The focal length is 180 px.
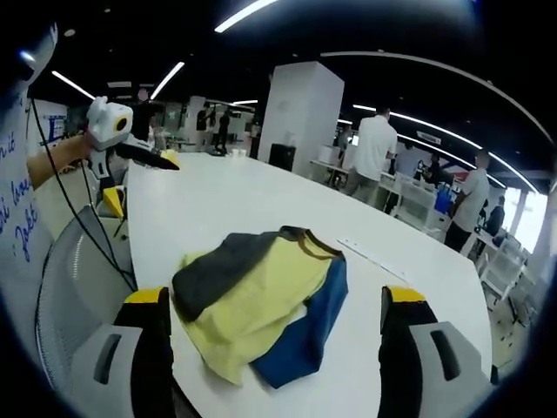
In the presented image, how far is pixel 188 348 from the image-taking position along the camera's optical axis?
0.637ft

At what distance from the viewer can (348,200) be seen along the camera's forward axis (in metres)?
1.038

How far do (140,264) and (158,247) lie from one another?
0.244 feet

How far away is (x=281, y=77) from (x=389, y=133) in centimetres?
231.0

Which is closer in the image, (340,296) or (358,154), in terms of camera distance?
(340,296)

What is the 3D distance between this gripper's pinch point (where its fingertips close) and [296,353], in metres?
0.187

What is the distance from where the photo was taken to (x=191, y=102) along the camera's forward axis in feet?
15.179

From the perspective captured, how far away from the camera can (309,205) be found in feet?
2.741

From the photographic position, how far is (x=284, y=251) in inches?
18.57

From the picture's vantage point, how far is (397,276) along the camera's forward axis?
1.436ft

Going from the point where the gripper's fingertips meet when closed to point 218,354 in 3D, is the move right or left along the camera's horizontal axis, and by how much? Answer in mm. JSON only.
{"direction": "left", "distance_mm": 93}

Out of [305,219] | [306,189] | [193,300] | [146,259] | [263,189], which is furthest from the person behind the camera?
[306,189]

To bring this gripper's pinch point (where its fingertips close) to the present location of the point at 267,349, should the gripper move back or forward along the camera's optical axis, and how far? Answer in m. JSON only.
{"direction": "forward", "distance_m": 0.091}

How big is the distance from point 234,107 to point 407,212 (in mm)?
5375

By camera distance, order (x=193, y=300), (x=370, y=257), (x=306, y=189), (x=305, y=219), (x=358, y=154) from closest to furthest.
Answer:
(x=193, y=300) < (x=370, y=257) < (x=305, y=219) < (x=306, y=189) < (x=358, y=154)

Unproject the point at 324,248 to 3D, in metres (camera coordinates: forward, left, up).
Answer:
(0.513, -0.141, -0.113)

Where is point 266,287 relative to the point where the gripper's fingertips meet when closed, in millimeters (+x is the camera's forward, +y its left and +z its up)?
(213, 28, -99)

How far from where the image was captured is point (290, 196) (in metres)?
0.908

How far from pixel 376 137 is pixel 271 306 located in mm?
2002

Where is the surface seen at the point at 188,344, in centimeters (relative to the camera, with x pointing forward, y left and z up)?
(20.1, 13.2, -20.5)

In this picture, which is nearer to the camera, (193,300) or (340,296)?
(193,300)

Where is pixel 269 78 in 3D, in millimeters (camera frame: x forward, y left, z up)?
(3423, 135, 2965)

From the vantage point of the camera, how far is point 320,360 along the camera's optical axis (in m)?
0.193

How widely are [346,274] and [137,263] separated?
0.507 metres

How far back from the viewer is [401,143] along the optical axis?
4392mm

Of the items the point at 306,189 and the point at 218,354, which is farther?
the point at 306,189

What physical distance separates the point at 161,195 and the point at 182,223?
252 mm
